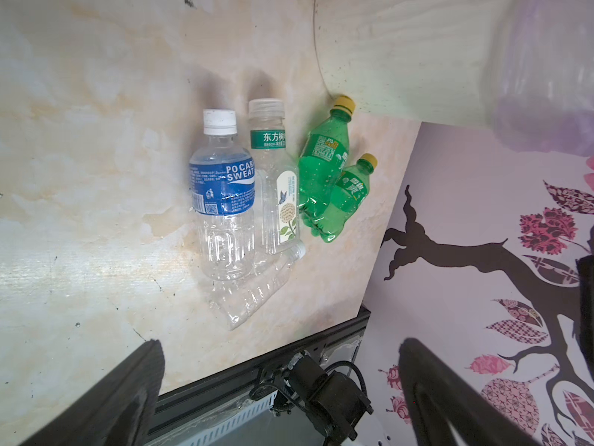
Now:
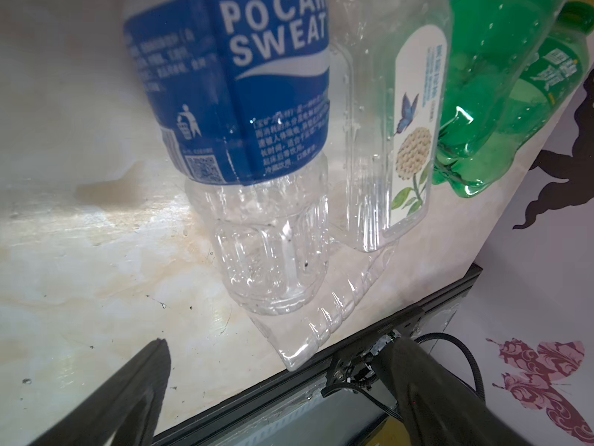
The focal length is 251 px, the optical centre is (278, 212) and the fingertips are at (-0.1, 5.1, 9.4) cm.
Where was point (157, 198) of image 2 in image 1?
[175, 224]
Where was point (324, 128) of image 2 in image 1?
[252, 199]
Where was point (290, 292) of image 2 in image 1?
[236, 267]
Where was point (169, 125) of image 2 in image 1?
[201, 193]
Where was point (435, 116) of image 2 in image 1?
[295, 199]
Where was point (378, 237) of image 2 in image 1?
[275, 247]
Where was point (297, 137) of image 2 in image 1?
[243, 201]
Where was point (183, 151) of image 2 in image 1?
[205, 202]
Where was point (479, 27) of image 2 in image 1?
[311, 170]
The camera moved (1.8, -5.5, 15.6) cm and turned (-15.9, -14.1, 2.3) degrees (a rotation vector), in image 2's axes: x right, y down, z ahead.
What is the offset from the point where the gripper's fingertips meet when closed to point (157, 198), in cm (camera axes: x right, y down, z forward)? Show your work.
In image 1: (175, 224)
Lens distortion: small
Without the rotation = (175, 224) rotated by (15.9, 14.1, -2.3) degrees = (240, 157)
Shift in x = 240 - 157 = 83 px
Pixels from centre = 240 - 278 = -38 px
Depth = (focal length * move right - pixels from centre * move ahead) / shift = (251 * 1.8 - (-38) * 15.6) / 83 = (451.8 - (-592.8)) / 83 = 1044.6 / 83 = 12.6 cm
Right of the camera = (x - centre x) * depth / focal length = (157 - 278) * 12.6 / 251 = -6.1 cm
Down from the camera = (y - centre y) * depth / focal length = (198 - 212) * 12.6 / 251 = -0.7 cm
From the fingertips = (right, down, depth) - fingertips = (-6.1, -0.7, 12.6) - (-0.1, 5.1, 9.4) = (-6.0, -5.8, 3.2) cm
If I closed now, would that point be between the fingertips? no
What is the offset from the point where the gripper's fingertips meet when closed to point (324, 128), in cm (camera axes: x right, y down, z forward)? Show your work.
In image 1: (252, 199)
Lens distortion: small
Without the rotation = (252, 199) rotated by (15.9, 14.1, -2.3) degrees = (313, 126)
Shift in x = 313 - 324 = -11 px
Pixels from centre = 313 - 278 = 35 px
Depth = (focal length * move right - pixels from centre * move ahead) / shift = (251 * 1.8 - 35 * 15.6) / (-11) = (451.8 - 546) / (-11) = -94.2 / (-11) = 8.6 cm
Right of the camera ≈ 1.5 cm
Down from the camera ≈ -2.7 cm
From the fingertips = (right, down, depth) - fingertips = (1.5, -2.7, 8.6) - (-0.1, 5.1, 9.4) = (1.6, -7.8, -0.8) cm
If I closed now, would that point be between the fingertips? no
